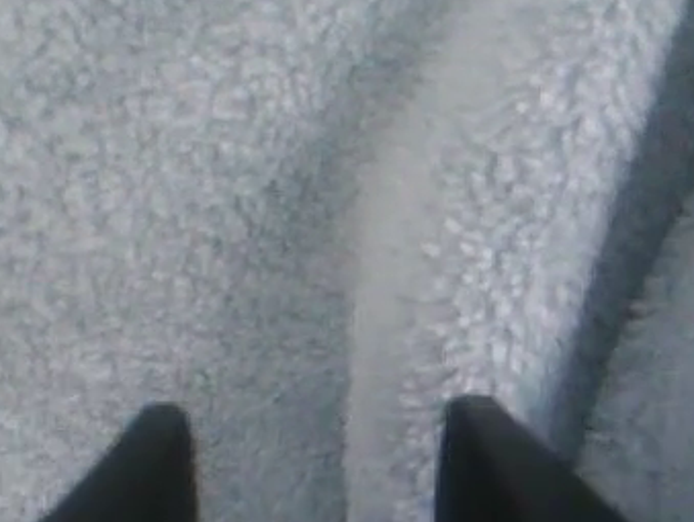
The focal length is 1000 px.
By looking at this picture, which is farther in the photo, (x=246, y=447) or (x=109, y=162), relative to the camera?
(x=246, y=447)

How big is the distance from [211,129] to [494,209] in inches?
1.53

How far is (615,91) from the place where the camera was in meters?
0.120

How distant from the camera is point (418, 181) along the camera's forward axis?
0.441 ft

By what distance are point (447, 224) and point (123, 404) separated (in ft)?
0.196

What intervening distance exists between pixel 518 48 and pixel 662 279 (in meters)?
0.041

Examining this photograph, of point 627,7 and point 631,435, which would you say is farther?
point 631,435

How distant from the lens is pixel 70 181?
0.135m

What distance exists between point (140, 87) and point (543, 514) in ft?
0.248

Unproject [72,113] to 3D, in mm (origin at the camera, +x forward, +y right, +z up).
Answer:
(131, -36, 19)

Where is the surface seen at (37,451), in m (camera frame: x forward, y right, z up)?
(0.156, -0.048, -0.030)

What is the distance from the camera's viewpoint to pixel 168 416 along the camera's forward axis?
0.110m

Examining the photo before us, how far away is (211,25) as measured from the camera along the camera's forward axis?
0.422 ft

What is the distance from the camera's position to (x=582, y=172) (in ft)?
0.404

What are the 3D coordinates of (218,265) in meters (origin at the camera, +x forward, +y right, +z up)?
(0.147, -0.019, -0.001)

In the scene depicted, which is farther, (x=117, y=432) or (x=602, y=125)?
(x=117, y=432)

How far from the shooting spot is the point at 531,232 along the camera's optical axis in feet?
0.415

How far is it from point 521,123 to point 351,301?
3.8 cm

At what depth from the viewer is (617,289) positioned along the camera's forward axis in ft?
0.466

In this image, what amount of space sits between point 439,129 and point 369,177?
0.51 inches

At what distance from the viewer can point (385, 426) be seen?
13.7 centimetres
